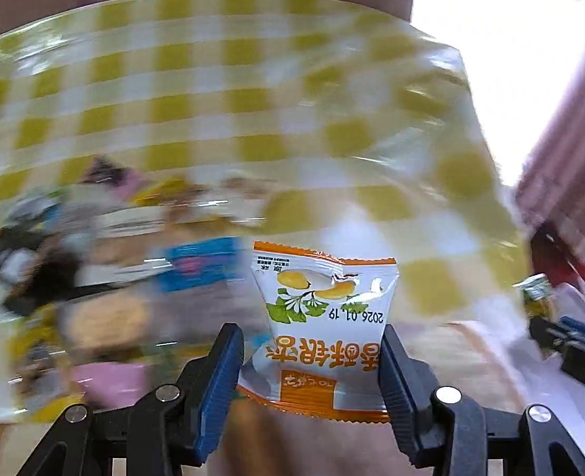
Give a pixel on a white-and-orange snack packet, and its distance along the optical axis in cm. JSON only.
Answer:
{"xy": [325, 327], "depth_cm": 10.8}

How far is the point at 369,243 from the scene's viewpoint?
0.29m

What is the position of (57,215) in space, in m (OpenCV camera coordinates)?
(-0.227, -0.023, 0.254)

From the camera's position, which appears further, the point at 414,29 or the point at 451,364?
the point at 414,29

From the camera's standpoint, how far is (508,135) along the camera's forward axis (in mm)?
928

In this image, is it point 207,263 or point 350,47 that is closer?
point 207,263

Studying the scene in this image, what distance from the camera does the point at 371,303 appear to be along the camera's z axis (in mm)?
111

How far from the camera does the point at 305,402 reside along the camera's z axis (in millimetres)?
106

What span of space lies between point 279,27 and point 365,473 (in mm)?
603

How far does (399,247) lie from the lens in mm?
289

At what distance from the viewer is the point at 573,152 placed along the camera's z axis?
769 mm

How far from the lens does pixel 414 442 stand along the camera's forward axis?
0.204 ft

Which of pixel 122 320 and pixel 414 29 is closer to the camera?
pixel 122 320

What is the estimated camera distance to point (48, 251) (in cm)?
19.4

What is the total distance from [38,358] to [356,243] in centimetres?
27.4

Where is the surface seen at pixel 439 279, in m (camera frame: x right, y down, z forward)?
(0.132, 0.037, 0.269)

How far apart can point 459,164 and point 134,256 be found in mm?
335

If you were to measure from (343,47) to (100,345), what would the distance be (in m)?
0.48
